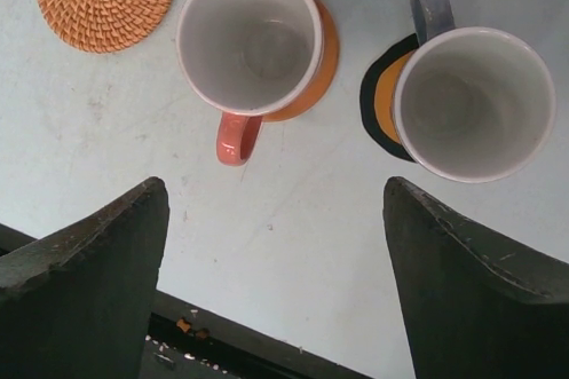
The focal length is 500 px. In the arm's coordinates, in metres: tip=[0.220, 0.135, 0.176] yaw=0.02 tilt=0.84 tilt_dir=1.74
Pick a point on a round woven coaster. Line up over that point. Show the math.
Round woven coaster: at (104, 4)
Spot straight below the gripper: (320, 139)
Error right in the image ≈ -0.143 m
Error up in the image ≈ 0.091 m
Image right, in the arm's axes = (cos(yaw), sin(yaw)) = (cos(0.02), sin(0.02)) = (1.000, 0.020)
Image up, in the arm's axes = (-sin(yaw), cos(yaw)) = (-0.020, 1.000)
Move = error right · image right + error up · image up = -0.143 · (1.000, 0.020) + 0.091 · (-0.020, 1.000) = (-0.145, 0.088) m
New position = tip + move = (0.220, 0.135) + (-0.145, 0.088) = (0.075, 0.223) m
Length of the move = √((-0.145)² + 0.088²) = 0.170 m
Lined up to begin with (within 0.02 m)? 0.170 ≥ 0.02, so no
